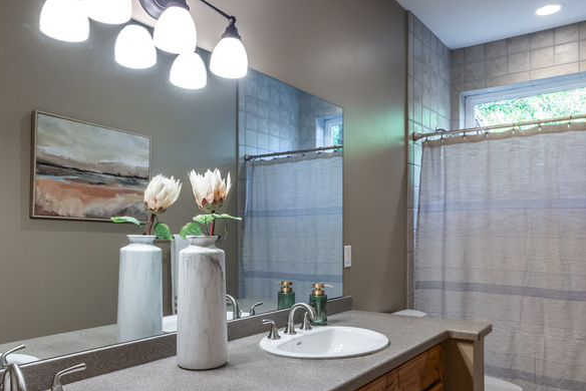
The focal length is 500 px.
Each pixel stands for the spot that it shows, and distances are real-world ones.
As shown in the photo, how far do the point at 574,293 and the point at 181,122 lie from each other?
7.39ft

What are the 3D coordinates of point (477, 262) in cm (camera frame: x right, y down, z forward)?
(107, 39, 293)

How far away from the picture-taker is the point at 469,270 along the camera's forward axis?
2.95 meters

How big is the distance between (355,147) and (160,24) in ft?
4.25

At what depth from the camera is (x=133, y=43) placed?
1448 mm

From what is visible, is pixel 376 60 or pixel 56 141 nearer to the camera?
pixel 56 141

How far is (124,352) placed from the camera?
1.31 meters

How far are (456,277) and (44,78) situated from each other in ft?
8.13

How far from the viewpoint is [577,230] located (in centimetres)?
269

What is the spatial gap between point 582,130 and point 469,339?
58.0 inches

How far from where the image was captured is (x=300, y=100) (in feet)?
7.23

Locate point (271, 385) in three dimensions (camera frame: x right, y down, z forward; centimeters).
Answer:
(-5, 46, 118)

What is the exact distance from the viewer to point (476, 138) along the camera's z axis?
9.83ft

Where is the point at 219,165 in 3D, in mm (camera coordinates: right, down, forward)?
(-253, -98, 1712)

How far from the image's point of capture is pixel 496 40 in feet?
11.6

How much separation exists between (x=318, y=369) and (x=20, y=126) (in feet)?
3.14

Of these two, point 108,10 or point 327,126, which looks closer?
point 108,10

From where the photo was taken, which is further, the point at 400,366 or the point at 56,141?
the point at 400,366

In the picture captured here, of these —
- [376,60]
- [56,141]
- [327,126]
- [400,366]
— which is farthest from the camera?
[376,60]

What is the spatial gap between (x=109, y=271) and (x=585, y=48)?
3173 mm

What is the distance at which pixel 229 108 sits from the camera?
5.87ft

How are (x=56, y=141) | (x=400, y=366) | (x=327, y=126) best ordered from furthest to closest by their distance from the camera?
(x=327, y=126), (x=400, y=366), (x=56, y=141)

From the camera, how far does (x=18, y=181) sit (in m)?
1.14
